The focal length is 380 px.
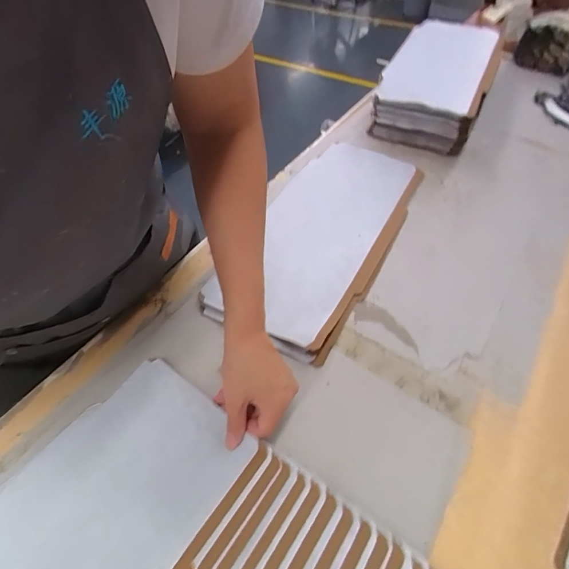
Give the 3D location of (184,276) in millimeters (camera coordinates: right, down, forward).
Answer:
(-138, -11, 519)

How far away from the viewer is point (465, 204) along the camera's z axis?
2.076 feet

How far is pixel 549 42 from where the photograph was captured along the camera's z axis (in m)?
0.82

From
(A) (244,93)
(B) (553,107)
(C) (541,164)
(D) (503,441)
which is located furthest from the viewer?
(B) (553,107)

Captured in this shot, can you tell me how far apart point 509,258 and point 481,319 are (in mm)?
100

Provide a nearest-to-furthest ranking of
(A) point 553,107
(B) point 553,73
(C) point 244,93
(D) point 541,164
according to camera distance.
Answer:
(C) point 244,93 < (D) point 541,164 < (A) point 553,107 < (B) point 553,73

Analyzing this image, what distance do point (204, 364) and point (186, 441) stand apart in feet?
0.29

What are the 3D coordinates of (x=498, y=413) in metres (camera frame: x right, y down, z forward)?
(0.234, 0.140, 0.411)

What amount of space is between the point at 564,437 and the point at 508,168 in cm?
47.7

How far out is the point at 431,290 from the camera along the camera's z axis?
564mm

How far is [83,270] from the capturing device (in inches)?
11.48

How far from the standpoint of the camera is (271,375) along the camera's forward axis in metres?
0.35

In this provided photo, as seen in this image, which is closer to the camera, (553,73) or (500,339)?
(500,339)

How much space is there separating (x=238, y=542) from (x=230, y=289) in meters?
0.22

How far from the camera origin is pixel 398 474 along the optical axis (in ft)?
1.19

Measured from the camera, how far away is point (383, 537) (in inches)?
13.04

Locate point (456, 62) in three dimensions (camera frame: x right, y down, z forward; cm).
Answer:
(33.8, -43.7, 74.0)

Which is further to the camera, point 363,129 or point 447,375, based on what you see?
point 363,129

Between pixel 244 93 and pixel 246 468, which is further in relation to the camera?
pixel 246 468

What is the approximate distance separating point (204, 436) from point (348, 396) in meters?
0.16

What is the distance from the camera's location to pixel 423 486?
0.35 m

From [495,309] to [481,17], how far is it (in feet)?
3.38

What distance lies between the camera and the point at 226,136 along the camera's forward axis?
33.4 centimetres
